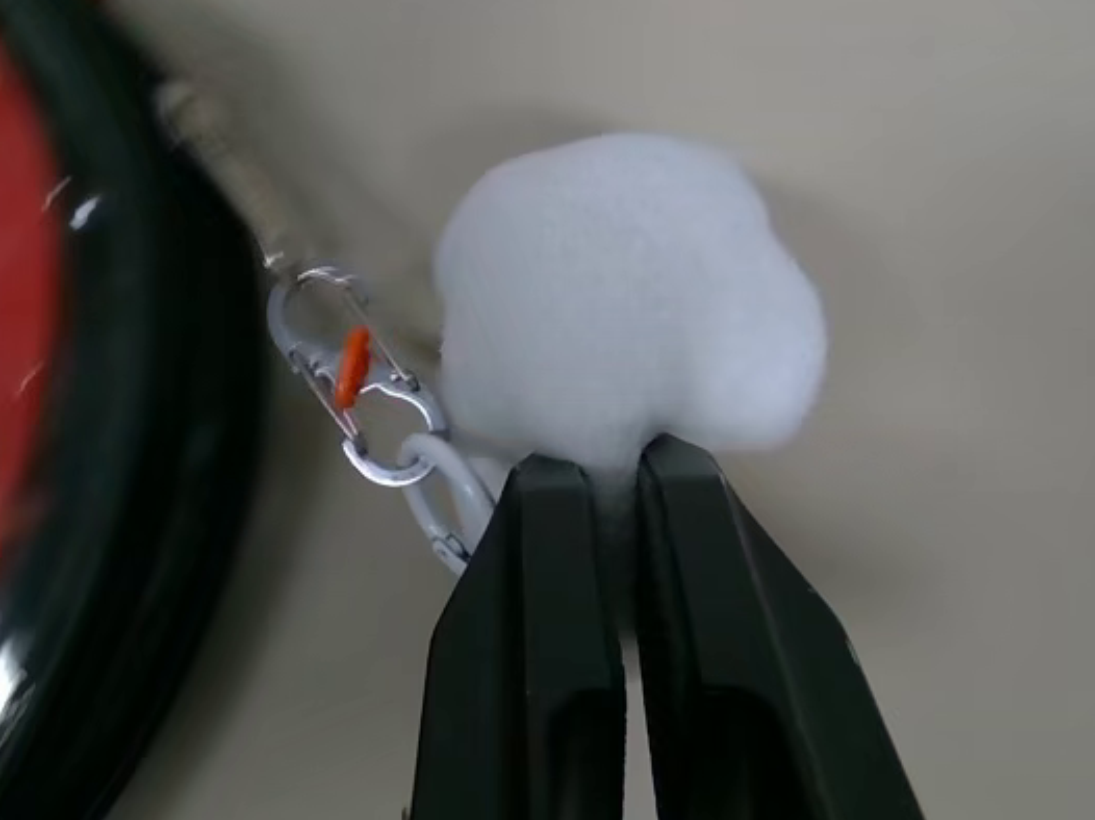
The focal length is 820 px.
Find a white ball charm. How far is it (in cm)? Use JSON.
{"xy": [623, 300], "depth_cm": 8.8}
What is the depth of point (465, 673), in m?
0.06
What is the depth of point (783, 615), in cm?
6.7
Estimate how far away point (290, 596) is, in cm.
11.7
